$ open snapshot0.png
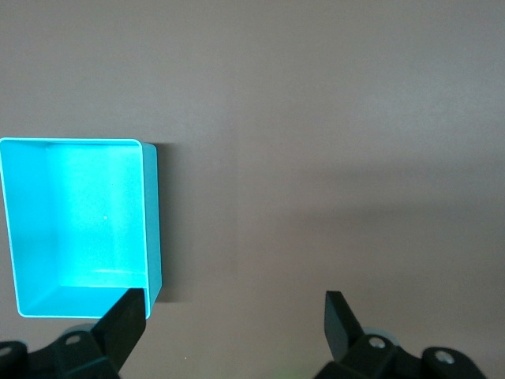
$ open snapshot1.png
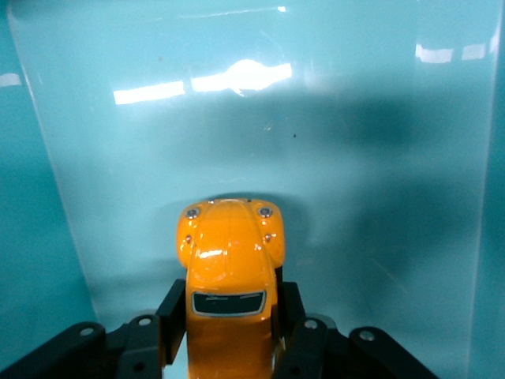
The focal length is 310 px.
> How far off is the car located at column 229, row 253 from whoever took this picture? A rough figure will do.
Maybe 12 cm.
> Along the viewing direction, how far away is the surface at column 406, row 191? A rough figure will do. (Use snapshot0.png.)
It's 60 cm away.
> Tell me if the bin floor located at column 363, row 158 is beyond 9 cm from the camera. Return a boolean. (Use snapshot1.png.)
True
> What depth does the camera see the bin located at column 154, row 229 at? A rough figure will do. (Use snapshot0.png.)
Roughly 59 cm from the viewpoint.
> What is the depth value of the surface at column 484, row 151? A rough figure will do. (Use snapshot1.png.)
Estimated at 15 cm.
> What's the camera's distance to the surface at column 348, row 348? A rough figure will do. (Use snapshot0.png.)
That's 11 cm.
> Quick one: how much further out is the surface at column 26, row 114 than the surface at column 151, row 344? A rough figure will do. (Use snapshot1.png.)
Roughly 5 cm farther from the camera.
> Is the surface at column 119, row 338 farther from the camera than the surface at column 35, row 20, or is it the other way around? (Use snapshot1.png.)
I think the surface at column 35, row 20.
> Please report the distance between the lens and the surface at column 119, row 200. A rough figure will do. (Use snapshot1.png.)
Looks like 17 cm.
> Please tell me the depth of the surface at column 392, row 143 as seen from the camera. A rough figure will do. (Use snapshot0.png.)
Looks like 59 cm.
